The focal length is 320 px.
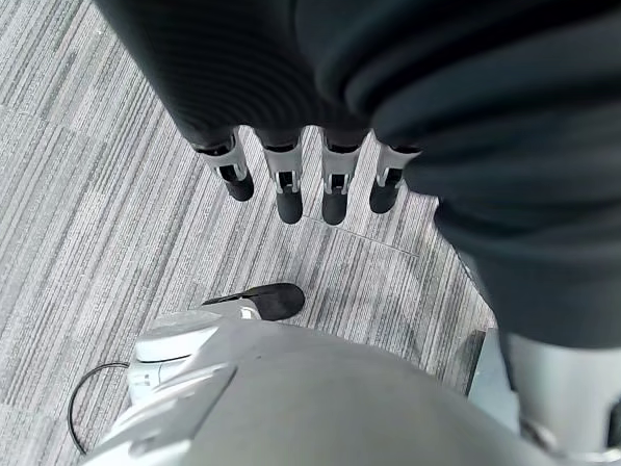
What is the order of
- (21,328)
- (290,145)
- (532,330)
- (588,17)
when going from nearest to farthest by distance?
(588,17) < (532,330) < (290,145) < (21,328)

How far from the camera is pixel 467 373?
0.57 meters

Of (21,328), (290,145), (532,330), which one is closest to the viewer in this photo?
(532,330)

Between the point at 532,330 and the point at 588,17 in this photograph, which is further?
the point at 532,330

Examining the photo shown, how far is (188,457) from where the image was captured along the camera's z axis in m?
0.09

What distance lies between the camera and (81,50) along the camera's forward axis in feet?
1.78

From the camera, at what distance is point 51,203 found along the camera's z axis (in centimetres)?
49.6

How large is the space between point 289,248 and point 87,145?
0.35m

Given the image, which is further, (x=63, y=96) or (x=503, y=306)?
(x=63, y=96)

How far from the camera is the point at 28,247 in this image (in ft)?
1.57

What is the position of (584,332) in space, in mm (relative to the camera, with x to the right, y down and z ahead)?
(54, 20, 62)

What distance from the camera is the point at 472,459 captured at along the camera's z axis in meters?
0.08

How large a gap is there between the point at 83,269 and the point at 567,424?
576mm

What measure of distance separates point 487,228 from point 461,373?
0.61m

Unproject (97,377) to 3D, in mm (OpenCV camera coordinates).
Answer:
(-310, 210, 467)

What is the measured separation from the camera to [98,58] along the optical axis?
546mm

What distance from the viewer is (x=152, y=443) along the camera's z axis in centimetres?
9.5

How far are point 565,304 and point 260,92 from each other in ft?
0.26

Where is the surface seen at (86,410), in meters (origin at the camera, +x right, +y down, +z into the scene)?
(-0.320, 0.255, 0.456)

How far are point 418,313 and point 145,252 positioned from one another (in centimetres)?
47.1

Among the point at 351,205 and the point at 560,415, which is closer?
the point at 560,415

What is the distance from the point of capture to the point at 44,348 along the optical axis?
460 mm
